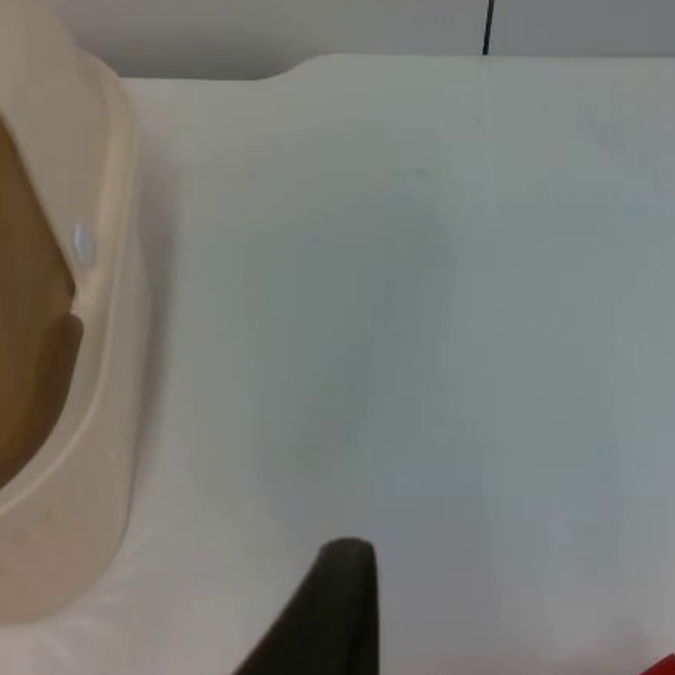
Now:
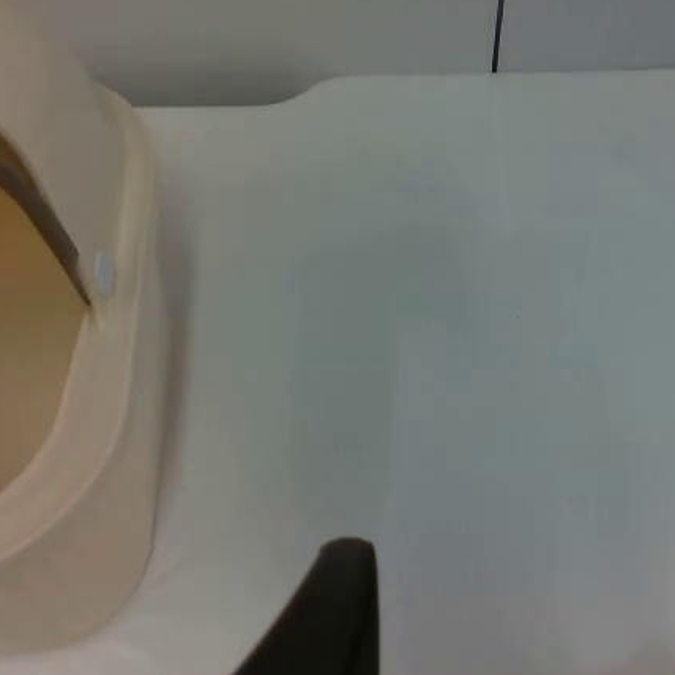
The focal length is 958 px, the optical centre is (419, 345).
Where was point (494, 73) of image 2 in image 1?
[484, 55]
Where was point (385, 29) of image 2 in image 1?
[376, 7]
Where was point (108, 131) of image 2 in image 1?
[92, 99]
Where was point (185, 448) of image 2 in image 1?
[162, 424]
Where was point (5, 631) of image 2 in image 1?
out of view
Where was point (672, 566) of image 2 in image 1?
[648, 555]
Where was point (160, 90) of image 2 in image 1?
[145, 61]
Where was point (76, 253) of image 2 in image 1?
[56, 222]
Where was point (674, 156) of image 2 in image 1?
[662, 146]
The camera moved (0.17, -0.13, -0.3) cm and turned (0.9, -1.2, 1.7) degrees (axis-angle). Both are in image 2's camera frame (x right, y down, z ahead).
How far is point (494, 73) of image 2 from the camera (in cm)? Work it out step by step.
Same point in image 1: (484, 55)
Lens distortion: small
Corrected for the turn = (484, 55) rotated by (-0.9, 1.2, -1.7) degrees = (495, 69)
Shift in y = 69 - 73 = -4 px, too small to triangulate
Depth by eye ≈ 68.4 cm
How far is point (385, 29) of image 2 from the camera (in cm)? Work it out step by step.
Same point in image 1: (376, 7)
Lens distortion: small
Corrected for the turn = (376, 7) rotated by (-0.9, 1.2, -1.7) degrees = (387, 25)
Shift in y = 25 - 29 = -4 px, too small to triangulate
Depth by eye ≈ 64.2 cm
